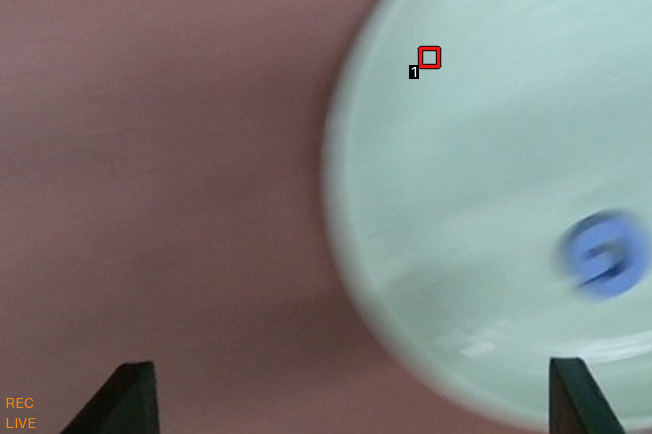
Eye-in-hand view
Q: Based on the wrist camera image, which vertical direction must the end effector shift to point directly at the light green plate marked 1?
up
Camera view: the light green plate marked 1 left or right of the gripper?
right
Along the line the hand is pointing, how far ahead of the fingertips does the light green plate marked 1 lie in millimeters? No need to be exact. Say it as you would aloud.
seventy-six millimetres
